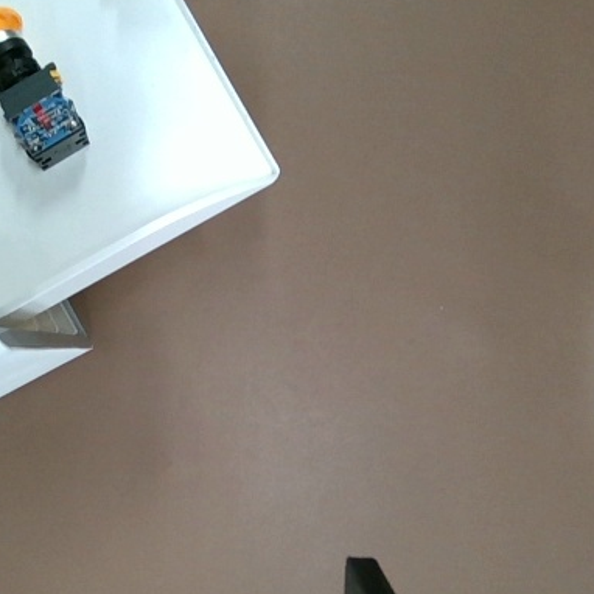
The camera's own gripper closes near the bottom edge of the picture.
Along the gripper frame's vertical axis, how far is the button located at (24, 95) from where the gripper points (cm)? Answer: up by 17.9 centimeters
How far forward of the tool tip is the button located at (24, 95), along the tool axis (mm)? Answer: 183 millimeters
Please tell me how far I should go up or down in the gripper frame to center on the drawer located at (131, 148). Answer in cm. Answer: up by 15.7 centimeters
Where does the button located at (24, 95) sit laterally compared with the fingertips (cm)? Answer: left by 9.0 centimeters
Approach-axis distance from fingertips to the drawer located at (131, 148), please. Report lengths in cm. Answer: 21.0 centimeters
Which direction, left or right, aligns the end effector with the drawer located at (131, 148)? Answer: left
